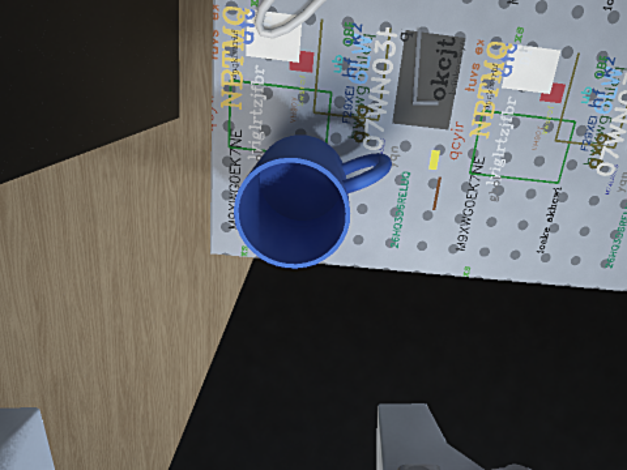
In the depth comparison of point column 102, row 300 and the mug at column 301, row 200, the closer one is the mug at column 301, row 200.
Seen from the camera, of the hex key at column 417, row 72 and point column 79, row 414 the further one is point column 79, row 414.
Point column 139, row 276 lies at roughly 55.8 inches from the camera.
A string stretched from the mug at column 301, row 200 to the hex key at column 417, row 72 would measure 5.6 inches.
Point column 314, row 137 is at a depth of 15.2 inches.
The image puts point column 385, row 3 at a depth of 13.8 inches.
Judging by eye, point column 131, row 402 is 62.2 inches from the camera.
